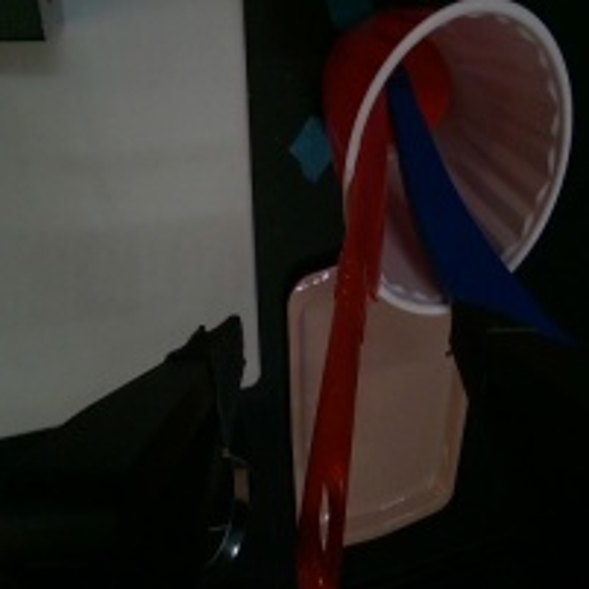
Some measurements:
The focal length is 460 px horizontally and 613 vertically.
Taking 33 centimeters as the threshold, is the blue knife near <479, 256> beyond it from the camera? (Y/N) N
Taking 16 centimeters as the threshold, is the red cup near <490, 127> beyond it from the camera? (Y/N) Y
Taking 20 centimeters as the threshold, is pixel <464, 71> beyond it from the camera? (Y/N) Y
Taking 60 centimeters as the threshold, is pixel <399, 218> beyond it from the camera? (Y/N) N
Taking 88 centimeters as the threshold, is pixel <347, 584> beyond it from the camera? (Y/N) N
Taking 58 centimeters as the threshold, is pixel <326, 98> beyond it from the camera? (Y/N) N
